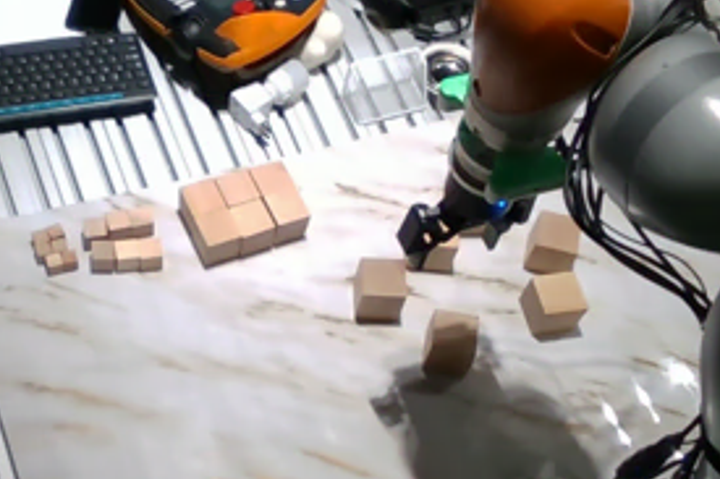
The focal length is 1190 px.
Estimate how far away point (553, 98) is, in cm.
102.2
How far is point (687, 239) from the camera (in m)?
0.87
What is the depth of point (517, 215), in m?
1.31
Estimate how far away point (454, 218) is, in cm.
124.9
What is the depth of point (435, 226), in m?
1.27
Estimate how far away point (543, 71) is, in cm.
99.0
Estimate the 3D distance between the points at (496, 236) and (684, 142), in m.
0.50
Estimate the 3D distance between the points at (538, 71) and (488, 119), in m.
0.10
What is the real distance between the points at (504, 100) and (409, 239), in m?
0.24
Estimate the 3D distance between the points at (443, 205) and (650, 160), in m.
0.41
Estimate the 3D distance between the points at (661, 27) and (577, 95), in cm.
8.5
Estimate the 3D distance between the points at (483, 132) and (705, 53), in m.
0.28
